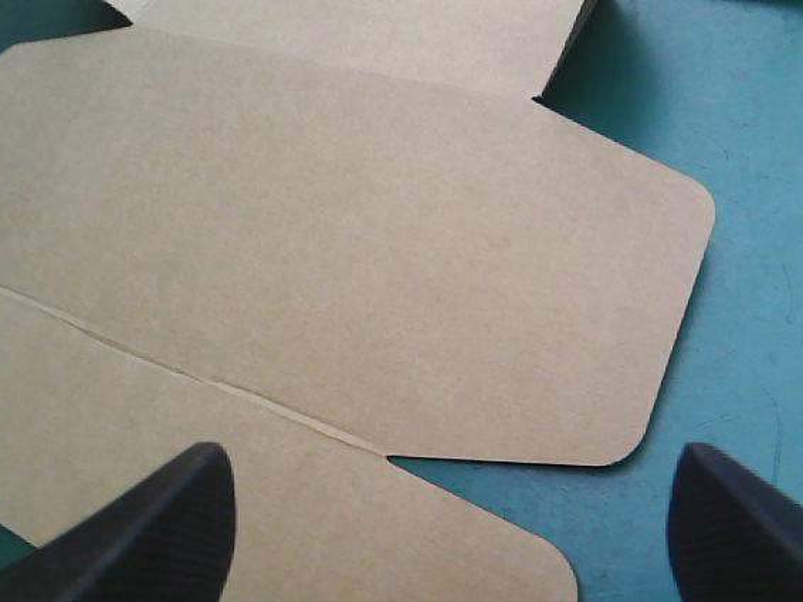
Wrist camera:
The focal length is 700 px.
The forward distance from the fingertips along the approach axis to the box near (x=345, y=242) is twenty-three centimetres.
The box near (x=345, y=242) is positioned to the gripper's left.
